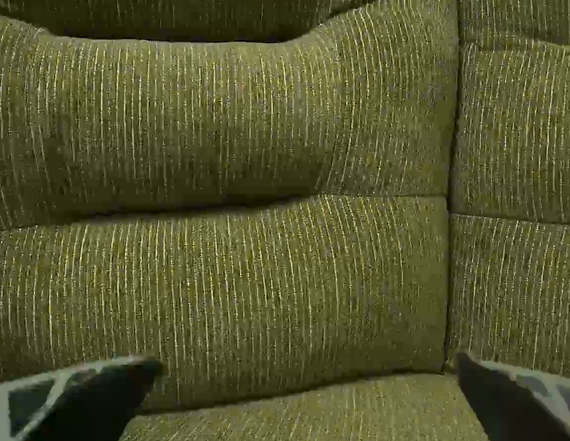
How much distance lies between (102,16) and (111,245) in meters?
0.253

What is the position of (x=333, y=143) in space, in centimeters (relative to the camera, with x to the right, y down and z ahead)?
(5.2, -8.5, 52.6)

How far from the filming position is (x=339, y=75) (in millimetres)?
532

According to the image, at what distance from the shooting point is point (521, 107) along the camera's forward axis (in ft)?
1.759

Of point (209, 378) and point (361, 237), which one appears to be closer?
point (209, 378)

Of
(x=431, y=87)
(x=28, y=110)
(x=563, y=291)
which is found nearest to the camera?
(x=28, y=110)

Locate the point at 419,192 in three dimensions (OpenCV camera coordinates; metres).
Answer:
(0.157, -0.035, 0.560)

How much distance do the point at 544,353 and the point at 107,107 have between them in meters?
0.539

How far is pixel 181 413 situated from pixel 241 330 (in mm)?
107

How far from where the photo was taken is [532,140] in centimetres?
52.6

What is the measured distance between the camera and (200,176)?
20.37 inches

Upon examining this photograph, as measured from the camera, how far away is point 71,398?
0.085 meters

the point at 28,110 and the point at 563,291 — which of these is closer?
the point at 28,110

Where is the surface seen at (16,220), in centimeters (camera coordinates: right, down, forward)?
(-27.1, -0.1, 47.4)

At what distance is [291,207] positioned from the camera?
542 millimetres

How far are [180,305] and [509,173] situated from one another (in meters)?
0.395

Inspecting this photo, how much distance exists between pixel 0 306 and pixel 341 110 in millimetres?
401

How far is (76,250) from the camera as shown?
48.7 cm

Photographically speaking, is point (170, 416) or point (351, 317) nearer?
point (170, 416)

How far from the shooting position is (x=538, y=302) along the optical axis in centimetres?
51.9

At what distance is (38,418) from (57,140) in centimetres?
45.5

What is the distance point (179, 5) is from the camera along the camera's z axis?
53.6 cm

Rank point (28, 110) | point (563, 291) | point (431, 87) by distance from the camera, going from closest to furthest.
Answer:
point (28, 110)
point (563, 291)
point (431, 87)
